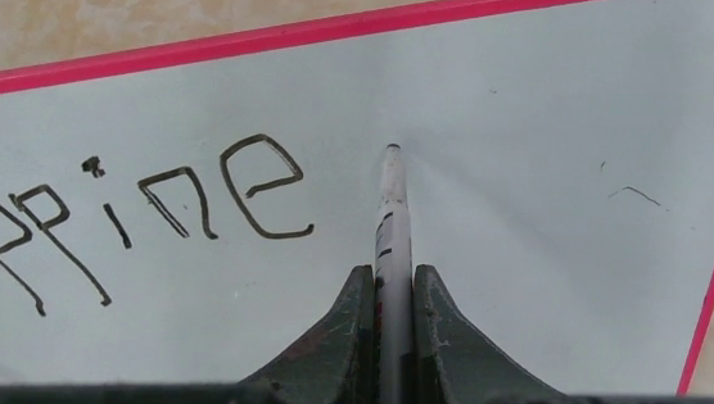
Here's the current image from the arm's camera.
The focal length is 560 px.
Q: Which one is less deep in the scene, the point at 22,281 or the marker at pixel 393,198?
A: the marker at pixel 393,198
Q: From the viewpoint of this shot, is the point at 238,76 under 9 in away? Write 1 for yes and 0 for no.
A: 1
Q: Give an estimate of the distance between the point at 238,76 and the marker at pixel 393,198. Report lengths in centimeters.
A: 6.3 cm
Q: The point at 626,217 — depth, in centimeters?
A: 21.1 cm
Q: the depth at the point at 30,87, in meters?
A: 0.181 m
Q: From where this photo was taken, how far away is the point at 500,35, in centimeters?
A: 16.7 cm
